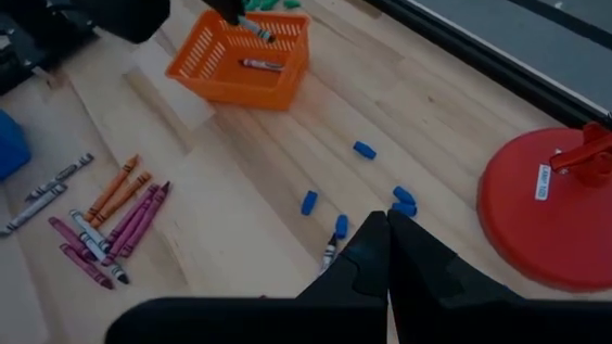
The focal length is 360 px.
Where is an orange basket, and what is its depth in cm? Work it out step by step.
Position in the image: (206, 67)
Endpoints: (181, 47), (307, 65)
Span in the image = √((307 − 181)² + (65 − 47)²) = 127 px
Real span ≈ 15.5 cm
Depth = focal length × real span ÷ span in the image = 360 × 15.5 ÷ 127 = 43.9 cm
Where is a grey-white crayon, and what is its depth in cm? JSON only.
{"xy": [49, 196], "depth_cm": 42.9}
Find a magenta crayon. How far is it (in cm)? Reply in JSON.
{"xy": [59, 225], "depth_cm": 40.9}
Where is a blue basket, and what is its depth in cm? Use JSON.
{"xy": [15, 156], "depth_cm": 45.2}
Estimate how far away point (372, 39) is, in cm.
45.6
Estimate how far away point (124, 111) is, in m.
0.479
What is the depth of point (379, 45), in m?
0.449
